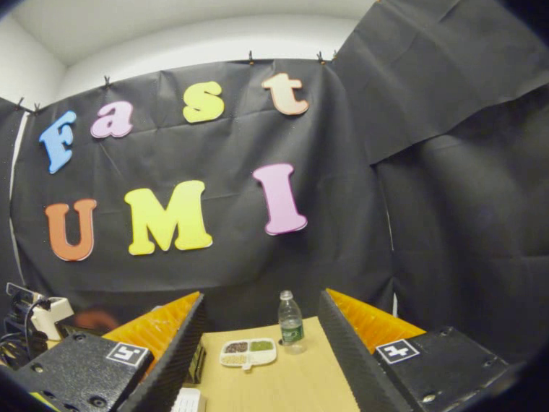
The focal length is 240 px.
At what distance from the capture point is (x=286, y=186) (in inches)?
38.04

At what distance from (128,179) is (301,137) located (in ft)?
2.611

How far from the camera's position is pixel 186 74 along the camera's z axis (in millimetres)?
1010

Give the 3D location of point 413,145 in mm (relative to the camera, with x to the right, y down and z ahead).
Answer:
(533, -253, 743)

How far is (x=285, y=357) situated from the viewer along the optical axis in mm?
511

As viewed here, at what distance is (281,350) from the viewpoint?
1.816 ft

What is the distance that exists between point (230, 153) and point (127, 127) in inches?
21.16

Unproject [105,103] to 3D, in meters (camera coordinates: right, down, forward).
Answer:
(-0.877, -0.625, 0.876)

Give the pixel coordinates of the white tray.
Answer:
(187, 411)

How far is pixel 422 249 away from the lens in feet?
2.486

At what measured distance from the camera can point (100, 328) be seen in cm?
64.9

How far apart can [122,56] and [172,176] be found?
1171 millimetres

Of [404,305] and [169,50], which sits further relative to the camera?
[169,50]

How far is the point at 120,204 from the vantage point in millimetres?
828

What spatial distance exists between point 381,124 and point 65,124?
1573 millimetres

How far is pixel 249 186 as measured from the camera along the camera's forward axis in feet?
3.131

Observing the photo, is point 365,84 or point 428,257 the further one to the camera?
point 365,84

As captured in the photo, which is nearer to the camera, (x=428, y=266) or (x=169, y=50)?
(x=428, y=266)
